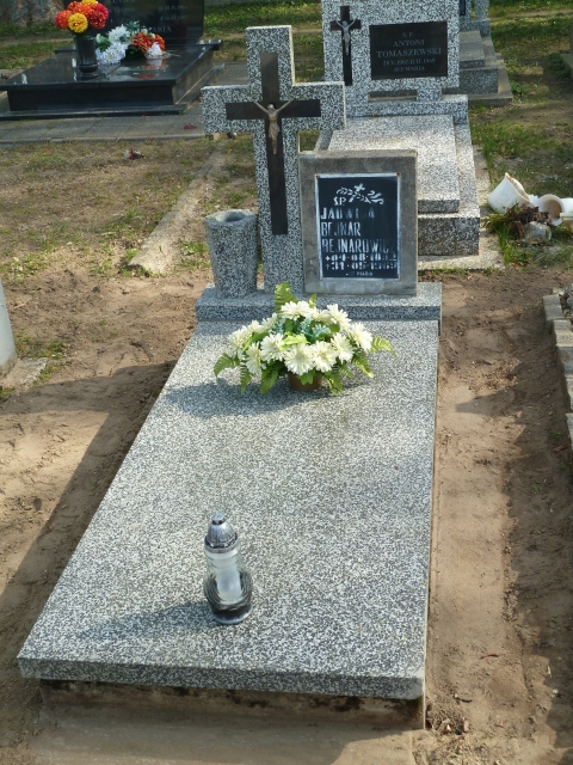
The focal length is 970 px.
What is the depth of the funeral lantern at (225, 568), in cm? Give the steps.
Opposite edges: (224, 515), (224, 624)
Real span ≈ 24.2 cm
Span in pixels = 624 - 515 = 109 px
Distance from the camera = focal length · real span / span in pixels = 970 · 24.2 / 109 = 215.4 cm
